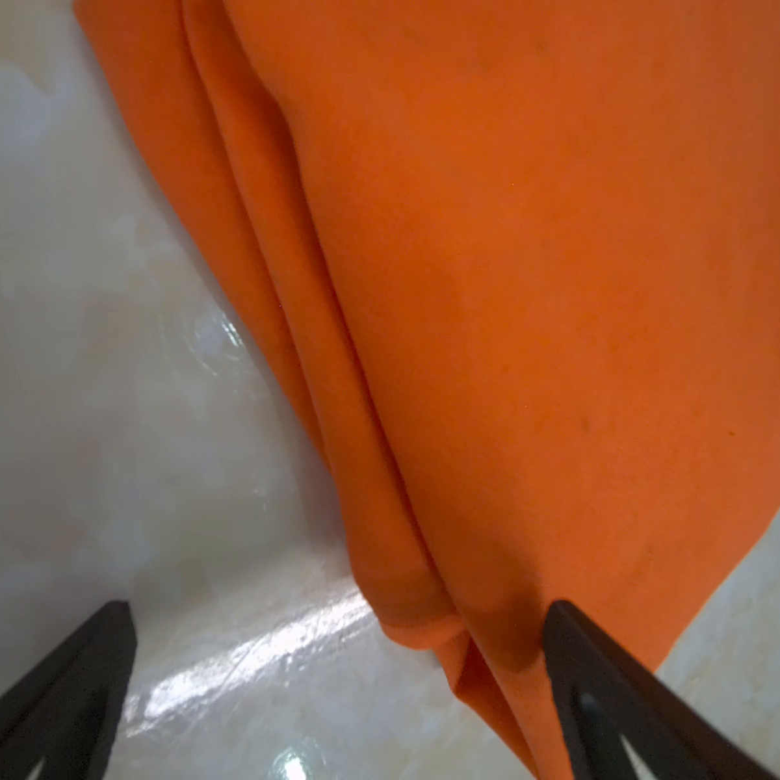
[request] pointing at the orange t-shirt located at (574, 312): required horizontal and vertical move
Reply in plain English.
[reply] Approximately 5.9cm right and 5.2cm up.
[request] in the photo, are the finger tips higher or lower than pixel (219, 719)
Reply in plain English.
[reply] In the photo, the finger tips appear higher than pixel (219, 719).
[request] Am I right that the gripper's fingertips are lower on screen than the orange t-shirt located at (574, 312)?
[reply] Yes.
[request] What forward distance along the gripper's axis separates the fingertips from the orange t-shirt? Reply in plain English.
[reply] 4.5cm along the approach axis.
